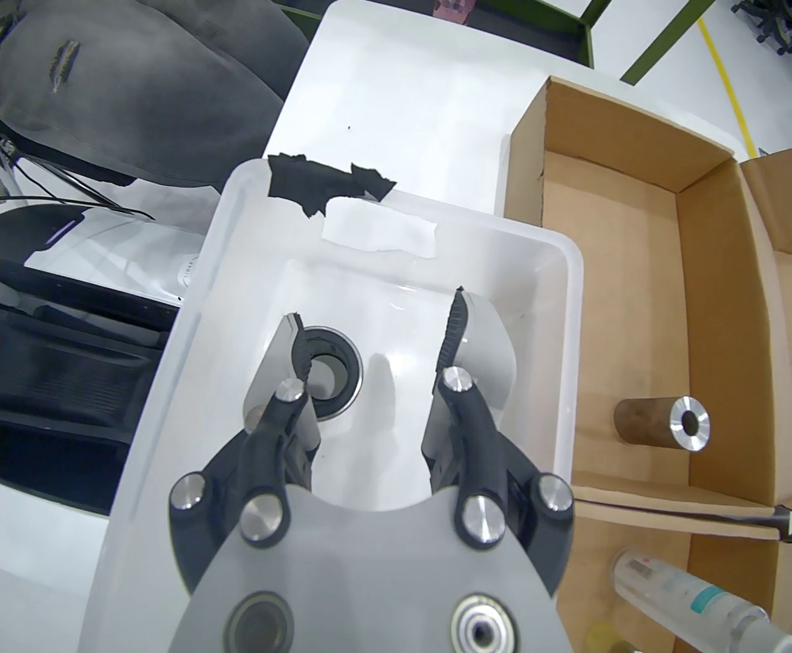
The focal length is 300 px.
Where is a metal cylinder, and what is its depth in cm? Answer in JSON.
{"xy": [661, 423], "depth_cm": 20.1}
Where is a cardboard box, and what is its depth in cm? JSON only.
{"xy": [606, 260], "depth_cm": 27.9}
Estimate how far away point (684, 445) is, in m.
0.191
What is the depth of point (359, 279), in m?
0.249
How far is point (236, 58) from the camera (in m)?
0.369
